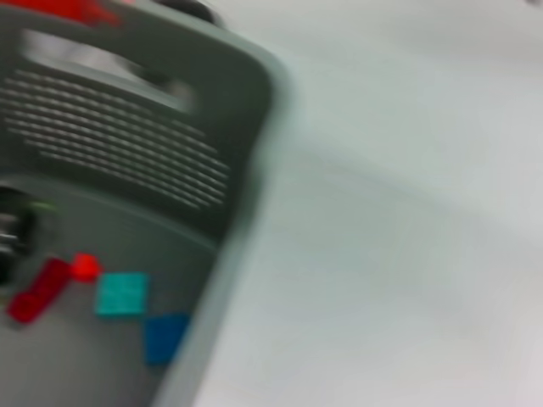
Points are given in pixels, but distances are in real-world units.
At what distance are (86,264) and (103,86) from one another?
132mm

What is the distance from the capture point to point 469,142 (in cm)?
51.0

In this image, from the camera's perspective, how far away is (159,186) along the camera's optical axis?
0.389 m

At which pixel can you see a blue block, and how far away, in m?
(163, 337), 0.360 m

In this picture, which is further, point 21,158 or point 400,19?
point 400,19

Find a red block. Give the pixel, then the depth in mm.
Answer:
[38, 291], 366 mm

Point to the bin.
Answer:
(247,153)

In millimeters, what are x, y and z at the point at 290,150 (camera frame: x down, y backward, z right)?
(-53, -478, 22)

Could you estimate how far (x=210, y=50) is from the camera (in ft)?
0.904

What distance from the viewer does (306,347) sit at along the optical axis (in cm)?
37.6

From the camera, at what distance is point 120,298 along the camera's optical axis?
369 millimetres

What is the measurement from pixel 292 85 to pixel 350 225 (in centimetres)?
17.2

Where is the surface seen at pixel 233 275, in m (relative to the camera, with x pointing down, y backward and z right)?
(0.031, -0.232, -0.015)

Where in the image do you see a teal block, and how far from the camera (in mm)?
(121,293), 371 mm

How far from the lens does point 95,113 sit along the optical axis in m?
0.350

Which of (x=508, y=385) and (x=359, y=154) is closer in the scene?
(x=508, y=385)

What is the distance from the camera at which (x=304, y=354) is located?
1.221ft

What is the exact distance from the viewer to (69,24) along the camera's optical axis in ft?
0.976

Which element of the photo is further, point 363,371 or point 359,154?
point 359,154

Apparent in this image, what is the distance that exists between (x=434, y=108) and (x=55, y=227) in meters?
0.377

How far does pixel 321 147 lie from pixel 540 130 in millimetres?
232
